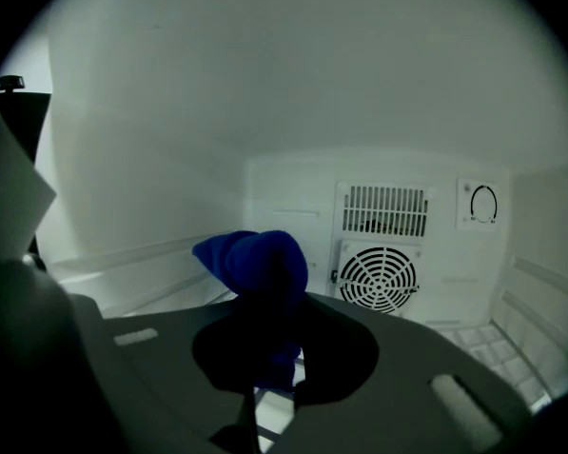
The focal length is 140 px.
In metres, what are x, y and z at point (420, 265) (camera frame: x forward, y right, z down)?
(0.111, 0.139, 0.041)

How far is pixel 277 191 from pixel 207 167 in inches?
3.21

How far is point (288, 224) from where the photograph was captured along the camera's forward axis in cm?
16.8

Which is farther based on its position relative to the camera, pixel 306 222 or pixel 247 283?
pixel 306 222

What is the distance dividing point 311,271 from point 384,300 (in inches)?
3.50

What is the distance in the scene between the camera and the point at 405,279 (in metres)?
0.12

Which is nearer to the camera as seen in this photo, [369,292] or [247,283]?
[247,283]

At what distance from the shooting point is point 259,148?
0.480 feet

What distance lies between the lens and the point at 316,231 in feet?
0.51

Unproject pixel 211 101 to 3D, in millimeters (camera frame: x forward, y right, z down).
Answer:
(64, -44, -74)

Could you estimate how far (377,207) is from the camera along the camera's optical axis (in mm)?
126

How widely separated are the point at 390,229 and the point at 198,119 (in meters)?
0.19

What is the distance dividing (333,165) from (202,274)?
0.599 feet

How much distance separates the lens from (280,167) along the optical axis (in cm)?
16.0

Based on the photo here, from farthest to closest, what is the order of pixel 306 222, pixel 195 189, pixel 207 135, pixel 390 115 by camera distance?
pixel 306 222
pixel 195 189
pixel 207 135
pixel 390 115

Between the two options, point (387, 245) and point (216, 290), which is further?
point (216, 290)

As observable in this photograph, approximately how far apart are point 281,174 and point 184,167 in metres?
0.10

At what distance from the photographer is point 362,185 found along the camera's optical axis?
12.9cm

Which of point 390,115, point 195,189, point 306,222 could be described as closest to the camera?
point 390,115

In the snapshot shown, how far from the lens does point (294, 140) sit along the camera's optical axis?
0.414ft

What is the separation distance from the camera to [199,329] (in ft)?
0.16

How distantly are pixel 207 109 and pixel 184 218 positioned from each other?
0.09 metres

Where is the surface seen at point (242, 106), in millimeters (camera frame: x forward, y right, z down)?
(73, -27, -76)
